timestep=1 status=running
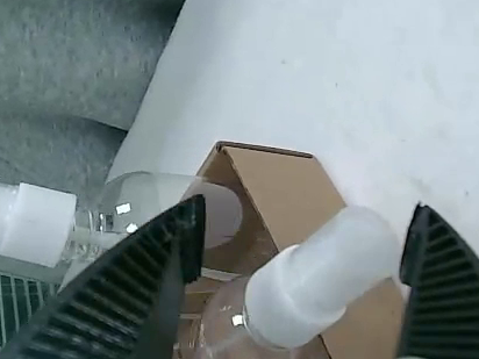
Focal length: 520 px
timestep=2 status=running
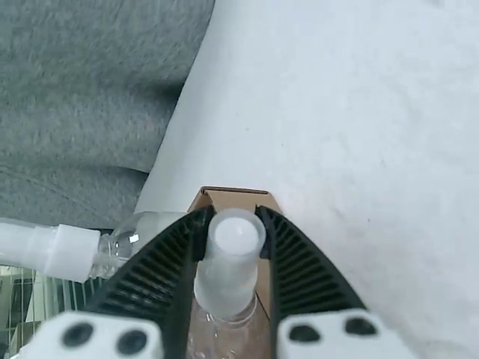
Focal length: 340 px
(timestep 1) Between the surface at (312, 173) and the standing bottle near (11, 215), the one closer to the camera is the standing bottle near (11, 215).
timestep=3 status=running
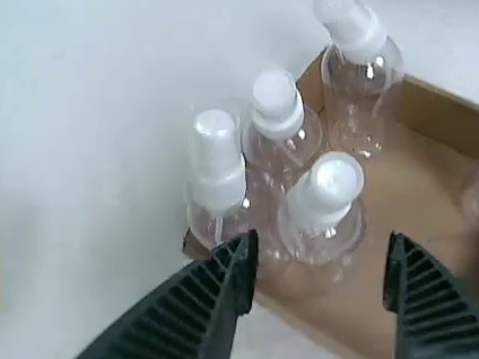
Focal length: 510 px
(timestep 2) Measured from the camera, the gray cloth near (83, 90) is 32.7 centimetres away.
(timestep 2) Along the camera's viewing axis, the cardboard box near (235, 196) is 20.1 centimetres out.
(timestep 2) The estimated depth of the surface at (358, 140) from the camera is 17.7 centimetres.
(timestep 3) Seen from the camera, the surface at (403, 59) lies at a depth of 33.4 centimetres.
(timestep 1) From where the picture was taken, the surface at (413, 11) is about 20.0 centimetres away.
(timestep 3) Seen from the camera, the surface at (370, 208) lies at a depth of 30.4 centimetres.
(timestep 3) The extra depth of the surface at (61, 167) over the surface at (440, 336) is 25.9 centimetres.
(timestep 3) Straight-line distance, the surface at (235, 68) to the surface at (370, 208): 13.4 centimetres.
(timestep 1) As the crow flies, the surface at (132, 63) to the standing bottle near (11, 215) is 25.8 centimetres.
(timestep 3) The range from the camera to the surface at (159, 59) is 36.6 centimetres.
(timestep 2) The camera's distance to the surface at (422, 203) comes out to 14.8 centimetres.
